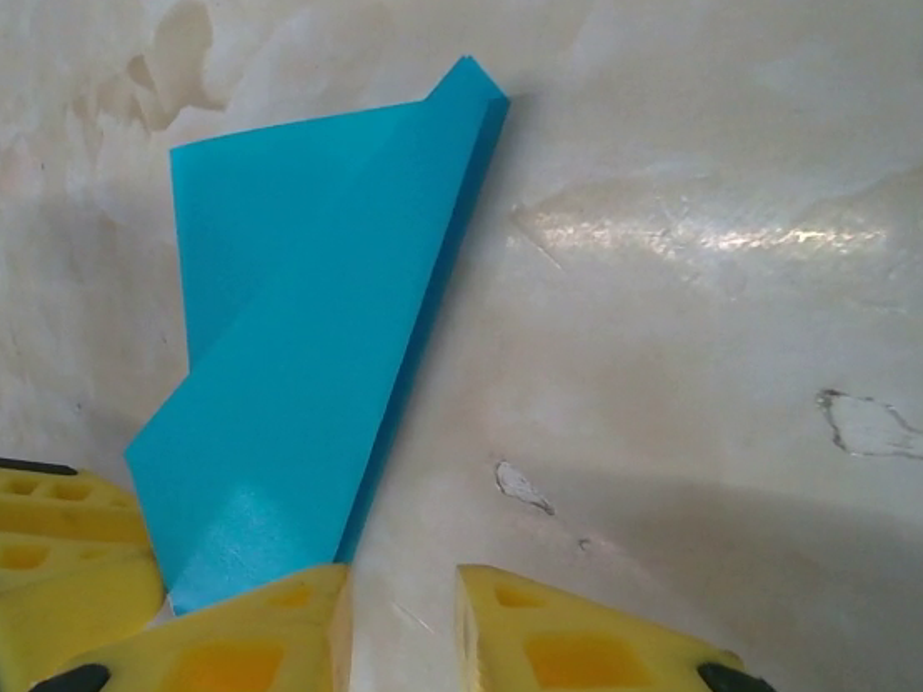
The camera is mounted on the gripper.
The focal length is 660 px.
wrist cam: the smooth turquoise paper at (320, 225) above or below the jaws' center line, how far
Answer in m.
I'd say 0.041 m up.
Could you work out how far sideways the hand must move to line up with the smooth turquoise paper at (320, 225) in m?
Approximately 0.015 m to the left.
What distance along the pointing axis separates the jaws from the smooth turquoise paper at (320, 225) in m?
Something like 0.048 m.
